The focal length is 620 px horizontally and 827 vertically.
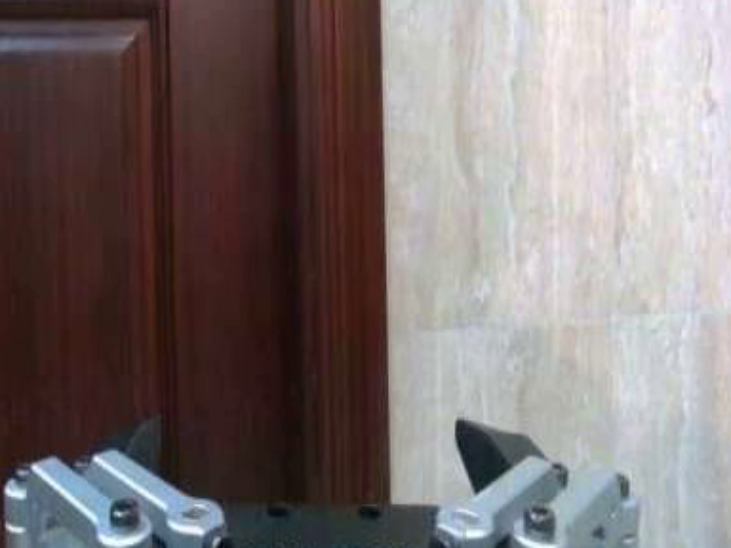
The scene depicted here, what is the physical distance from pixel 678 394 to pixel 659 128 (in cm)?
19.7

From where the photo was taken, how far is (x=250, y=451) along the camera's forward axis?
646mm

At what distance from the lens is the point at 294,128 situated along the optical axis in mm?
577

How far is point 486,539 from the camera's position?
0.136 m

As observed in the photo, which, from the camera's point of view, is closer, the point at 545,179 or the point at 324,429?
the point at 324,429

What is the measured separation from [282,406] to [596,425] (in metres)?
0.305

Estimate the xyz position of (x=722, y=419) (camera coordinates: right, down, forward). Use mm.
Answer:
(349, 107, 674)

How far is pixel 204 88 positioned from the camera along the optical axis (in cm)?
61.2

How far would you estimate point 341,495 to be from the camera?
0.555m

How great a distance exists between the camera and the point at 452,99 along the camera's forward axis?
1.920 ft

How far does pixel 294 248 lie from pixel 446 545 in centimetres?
45.9

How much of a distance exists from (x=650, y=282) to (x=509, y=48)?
222 millimetres

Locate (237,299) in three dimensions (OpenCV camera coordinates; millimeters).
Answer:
(-133, 20, 633)

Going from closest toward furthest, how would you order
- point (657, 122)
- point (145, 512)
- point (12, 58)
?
point (145, 512) → point (12, 58) → point (657, 122)

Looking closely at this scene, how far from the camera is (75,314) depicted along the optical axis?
589 millimetres

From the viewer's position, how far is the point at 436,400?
23.23 inches

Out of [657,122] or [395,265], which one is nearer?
[395,265]

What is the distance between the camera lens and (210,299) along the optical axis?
62.6cm

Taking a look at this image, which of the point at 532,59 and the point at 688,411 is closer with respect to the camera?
the point at 532,59

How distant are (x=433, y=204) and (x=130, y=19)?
327mm

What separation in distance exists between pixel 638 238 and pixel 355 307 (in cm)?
29.2

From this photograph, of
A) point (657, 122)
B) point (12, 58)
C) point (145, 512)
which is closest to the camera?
point (145, 512)

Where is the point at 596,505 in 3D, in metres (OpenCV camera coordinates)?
(0.053, 0.040, 0.155)
